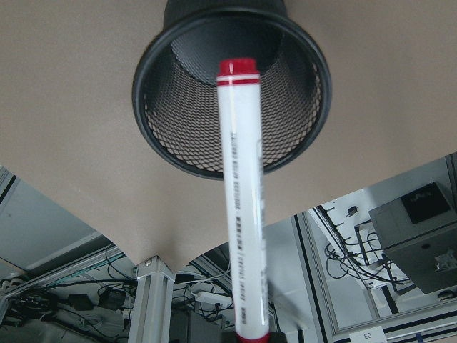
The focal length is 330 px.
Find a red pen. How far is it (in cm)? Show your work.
Pixel: (243, 192)
Edges: (226, 202), (262, 199)
Span in pixels = √((262 − 226)² + (202 − 199)²) = 36 px
Actual span ≈ 1.2 cm
Distance from the camera = focal length × actual span / span in pixels = 330 × 1.2 / 36 = 11.0 cm
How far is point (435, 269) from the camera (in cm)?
151.4
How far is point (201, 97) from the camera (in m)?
0.24
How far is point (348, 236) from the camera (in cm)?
169.7
